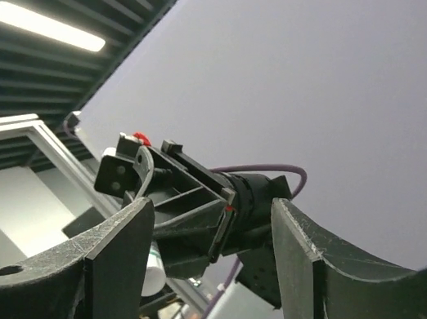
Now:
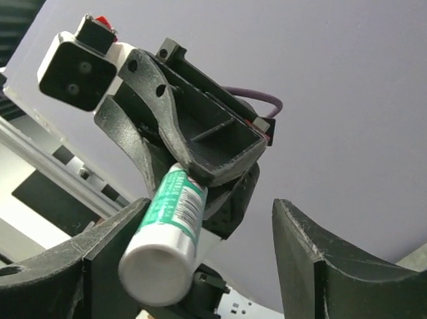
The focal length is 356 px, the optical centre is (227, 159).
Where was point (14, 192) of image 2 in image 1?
[64, 229]
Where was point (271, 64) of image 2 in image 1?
[336, 128]
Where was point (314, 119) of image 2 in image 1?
[376, 186]
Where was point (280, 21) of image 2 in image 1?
[349, 89]
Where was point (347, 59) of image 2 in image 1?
[414, 129]
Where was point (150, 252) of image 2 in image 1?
moved
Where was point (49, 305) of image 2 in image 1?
on the gripper
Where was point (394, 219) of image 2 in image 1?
out of view
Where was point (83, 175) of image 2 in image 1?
hidden
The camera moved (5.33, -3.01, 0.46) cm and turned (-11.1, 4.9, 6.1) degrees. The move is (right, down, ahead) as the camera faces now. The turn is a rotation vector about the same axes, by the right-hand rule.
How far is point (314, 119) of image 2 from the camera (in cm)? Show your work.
Same point in image 1: (376, 186)
Lens distortion: small
Without the rotation = (376, 186) rotated by (11.1, -4.9, -6.1) degrees = (341, 103)
Disparity in x = 341 - 314 = 27 px
Pixels from centre = 341 - 227 = 114 px
Depth = (focal length × move right - pixels from centre × move ahead) / disparity = (356 × 5.33 - 114 × 0.46) / 27 = (1897.48 - 52.44) / 27 = 1845.04 / 27 = 68.3 cm
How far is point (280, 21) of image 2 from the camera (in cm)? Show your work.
Same point in image 1: (349, 89)
Lens distortion: small
Without the rotation = (349, 89) rotated by (11.1, -4.9, -6.1) degrees = (310, 5)
Disparity in x = 310 - 280 = 30 px
Pixels from centre = 310 - 227 = 83 px
Depth = (focal length × move right - pixels from centre × move ahead) / disparity = (356 × 5.33 - 83 × 0.46) / 30 = (1897.48 - 38.18) / 30 = 1859.3 / 30 = 62.0 cm
